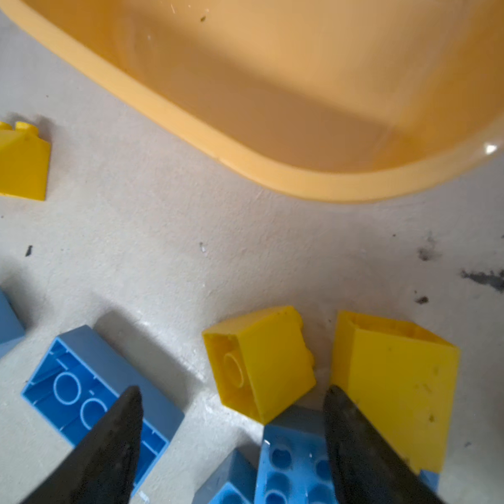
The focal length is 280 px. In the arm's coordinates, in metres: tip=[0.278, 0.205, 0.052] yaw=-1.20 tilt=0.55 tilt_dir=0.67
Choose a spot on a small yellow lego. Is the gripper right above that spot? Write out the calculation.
Small yellow lego: at (258, 361)
Spot straight below the gripper: (239, 385)
Error right in the picture ≈ 0.009 m
Error up in the picture ≈ 0.013 m
Picture right, in the arm's axes = (cos(yaw), sin(yaw)) = (cos(-1.20), sin(-1.20)) = (0.362, -0.932)
Picture up, in the arm's axes = (-sin(yaw), cos(yaw)) = (0.932, 0.362)
Move = error right × picture right + error up × picture up = 0.009 × (0.362, -0.932) + 0.013 × (0.932, 0.362) = (0.015, -0.004) m
New position = tip + move = (0.278, 0.205) + (0.015, -0.004) = (0.293, 0.201) m
Length of the move = √(0.015² + (-0.004)²) = 0.016 m
Lined up (within 0.02 m)? 0.016 < 0.02, so yes
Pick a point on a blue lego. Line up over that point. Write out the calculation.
Blue lego: at (293, 458)
Spot straight below the gripper: (239, 385)
Error right in the picture ≈ 0.021 m
Error up in the picture ≈ -0.023 m
Picture right, in the arm's axes = (cos(yaw), sin(yaw)) = (cos(-1.20), sin(-1.20)) = (0.362, -0.932)
Picture up, in the arm's axes = (-sin(yaw), cos(yaw)) = (0.932, 0.362)
Move = error right × picture right + error up × picture up = 0.021 × (0.362, -0.932) + (-0.023) × (0.932, 0.362) = (-0.014, -0.028) m
New position = tip + move = (0.278, 0.205) + (-0.014, -0.028) = (0.264, 0.177) m
Length of the move = √((-0.014)² + (-0.028)²) = 0.031 m
Lined up to begin with (within 0.02 m)? 0.031 ≥ 0.02, so no
